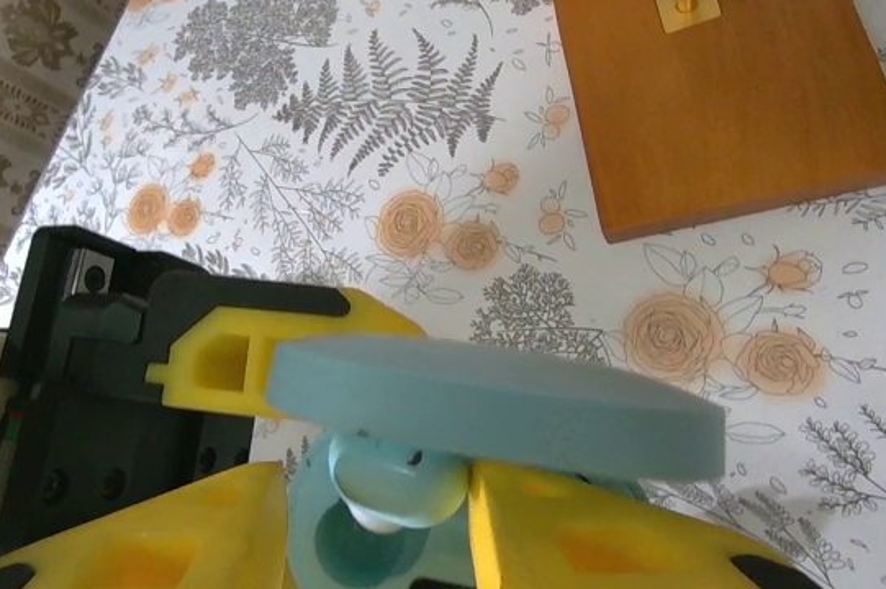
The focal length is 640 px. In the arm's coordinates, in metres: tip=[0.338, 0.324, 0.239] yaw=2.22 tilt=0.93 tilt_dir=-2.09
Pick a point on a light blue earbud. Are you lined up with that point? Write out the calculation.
Light blue earbud: at (398, 478)
Going straight down, the gripper lands at: (378, 491)
Error right in the picture: about 0.005 m
Error up in the picture: about 0.001 m
Picture right, in the arm's axes = (cos(yaw), sin(yaw)) = (cos(2.22), sin(2.22)) = (-0.605, 0.797)
Picture up, in the arm's axes = (-sin(yaw), cos(yaw)) = (-0.797, -0.605)
Move = error right * picture right + error up * picture up = 0.005 * (-0.605, 0.797) + 0.001 * (-0.797, -0.605) = (-0.004, 0.003) m
Target = tip + move = (0.338, 0.324) + (-0.004, 0.003) = (0.334, 0.327) m
Distance to move = sqrt((-0.004)^2 + 0.003^2) = 0.005 m
Lined up (within 0.02 m)? 0.005 < 0.02, so yes
